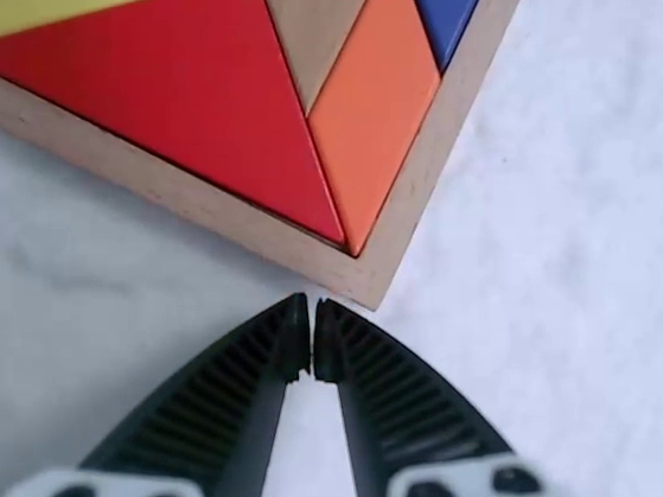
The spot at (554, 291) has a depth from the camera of 14.0 cm.
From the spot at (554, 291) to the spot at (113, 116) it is 11.8 cm.
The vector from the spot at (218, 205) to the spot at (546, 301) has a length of 8.8 cm.
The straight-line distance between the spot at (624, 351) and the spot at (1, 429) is 15.5 cm.
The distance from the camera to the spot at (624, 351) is 14.0 cm.
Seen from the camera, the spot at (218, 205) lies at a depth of 12.8 cm.
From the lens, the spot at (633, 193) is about 14.5 cm away.
